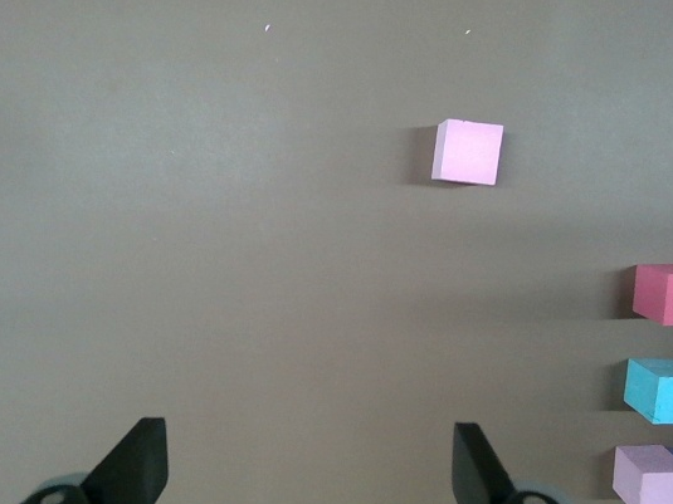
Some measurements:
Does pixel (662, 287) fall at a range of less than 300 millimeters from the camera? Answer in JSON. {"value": false}
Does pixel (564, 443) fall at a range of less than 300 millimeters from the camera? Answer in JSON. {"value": false}
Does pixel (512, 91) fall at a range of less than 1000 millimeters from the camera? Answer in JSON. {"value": true}
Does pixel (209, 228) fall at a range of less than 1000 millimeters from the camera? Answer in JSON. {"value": true}
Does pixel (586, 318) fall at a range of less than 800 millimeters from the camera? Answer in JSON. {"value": true}
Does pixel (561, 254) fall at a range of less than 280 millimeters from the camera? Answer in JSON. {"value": false}
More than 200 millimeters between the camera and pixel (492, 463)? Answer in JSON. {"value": false}
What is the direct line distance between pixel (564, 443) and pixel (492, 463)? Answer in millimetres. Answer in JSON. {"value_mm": 597}
